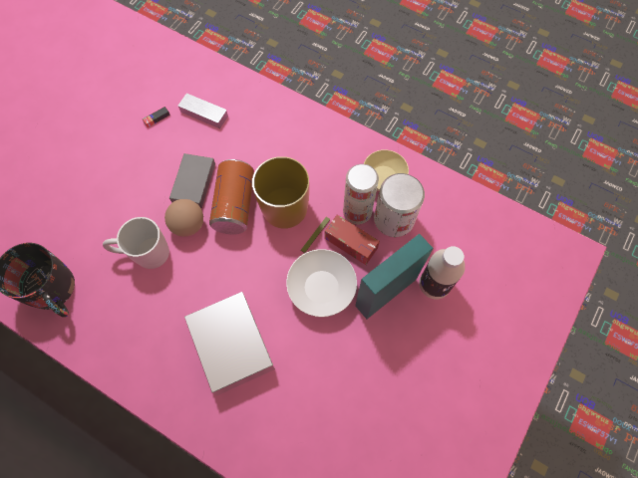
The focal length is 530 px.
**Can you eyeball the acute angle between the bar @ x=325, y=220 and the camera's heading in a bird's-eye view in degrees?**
36°

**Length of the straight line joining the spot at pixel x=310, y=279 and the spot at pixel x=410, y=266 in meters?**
0.210 metres

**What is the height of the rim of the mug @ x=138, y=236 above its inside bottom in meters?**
0.076 metres

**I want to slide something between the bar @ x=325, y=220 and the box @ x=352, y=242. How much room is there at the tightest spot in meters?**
0.013 metres

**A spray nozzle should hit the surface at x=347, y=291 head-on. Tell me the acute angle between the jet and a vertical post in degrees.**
45°

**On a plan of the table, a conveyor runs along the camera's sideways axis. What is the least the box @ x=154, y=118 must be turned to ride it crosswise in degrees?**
55°

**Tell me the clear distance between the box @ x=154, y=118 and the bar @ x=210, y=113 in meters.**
0.021 metres

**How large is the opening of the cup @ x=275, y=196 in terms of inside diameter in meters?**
0.091 metres

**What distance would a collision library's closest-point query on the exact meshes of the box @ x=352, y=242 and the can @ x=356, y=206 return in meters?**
0.013 metres

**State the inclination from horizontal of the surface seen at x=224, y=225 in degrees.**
89°

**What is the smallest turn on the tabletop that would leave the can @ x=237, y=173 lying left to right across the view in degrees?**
86°

